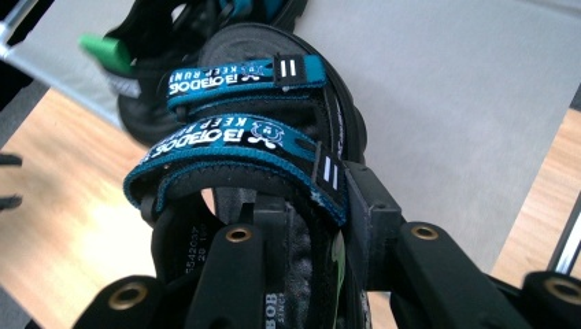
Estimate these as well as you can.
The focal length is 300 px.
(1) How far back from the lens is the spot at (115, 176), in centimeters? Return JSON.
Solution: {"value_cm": 44.3}
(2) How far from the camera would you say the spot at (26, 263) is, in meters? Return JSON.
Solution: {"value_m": 0.433}
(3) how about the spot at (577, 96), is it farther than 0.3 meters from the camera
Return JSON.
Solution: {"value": false}
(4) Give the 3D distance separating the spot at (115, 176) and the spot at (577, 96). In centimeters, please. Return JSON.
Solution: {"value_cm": 51.5}
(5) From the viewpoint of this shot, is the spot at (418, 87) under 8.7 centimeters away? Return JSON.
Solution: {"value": false}
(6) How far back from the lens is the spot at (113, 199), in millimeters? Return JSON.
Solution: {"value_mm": 435}
